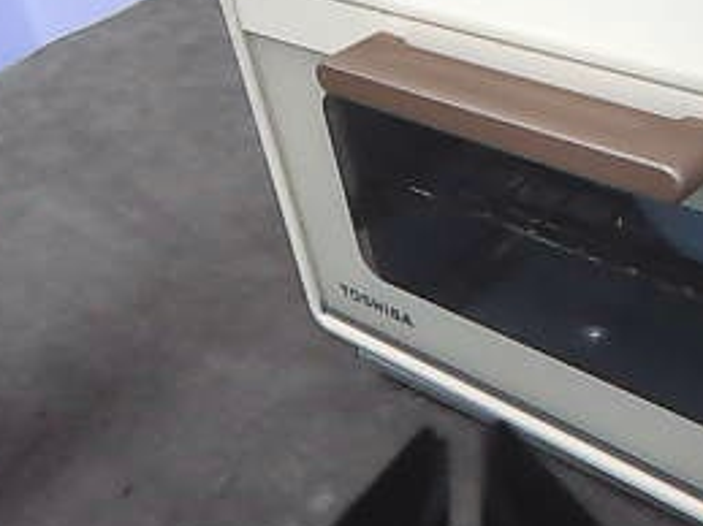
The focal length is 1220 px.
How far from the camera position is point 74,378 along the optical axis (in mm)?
591

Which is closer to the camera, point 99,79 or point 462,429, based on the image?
point 462,429

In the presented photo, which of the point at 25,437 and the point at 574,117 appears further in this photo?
the point at 25,437

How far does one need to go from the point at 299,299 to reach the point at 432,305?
0.443 feet

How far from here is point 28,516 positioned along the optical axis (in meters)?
0.524

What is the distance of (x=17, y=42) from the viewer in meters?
1.226

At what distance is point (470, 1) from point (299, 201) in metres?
0.156

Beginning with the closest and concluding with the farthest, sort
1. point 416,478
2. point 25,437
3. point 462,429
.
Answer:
point 416,478 < point 462,429 < point 25,437

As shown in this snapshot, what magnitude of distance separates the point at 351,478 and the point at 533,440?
0.247ft

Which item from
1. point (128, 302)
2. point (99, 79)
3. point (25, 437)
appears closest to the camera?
point (25, 437)

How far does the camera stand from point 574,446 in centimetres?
45.9

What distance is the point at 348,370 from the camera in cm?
55.4

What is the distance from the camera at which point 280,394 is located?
55.0cm

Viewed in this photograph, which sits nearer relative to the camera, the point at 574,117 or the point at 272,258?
the point at 574,117

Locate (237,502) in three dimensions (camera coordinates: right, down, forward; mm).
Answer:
(-45, 95, 504)

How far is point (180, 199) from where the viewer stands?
700 mm

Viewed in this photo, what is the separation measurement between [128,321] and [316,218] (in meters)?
0.159

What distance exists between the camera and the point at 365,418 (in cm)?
52.7

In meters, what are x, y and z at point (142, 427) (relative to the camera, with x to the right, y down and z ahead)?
(-0.090, 0.071, 0.553)

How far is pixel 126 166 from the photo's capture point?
2.431 feet

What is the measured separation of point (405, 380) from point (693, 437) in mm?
159

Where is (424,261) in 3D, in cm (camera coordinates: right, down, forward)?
(2.8, 0.0, 47.3)

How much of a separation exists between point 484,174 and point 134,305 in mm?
257
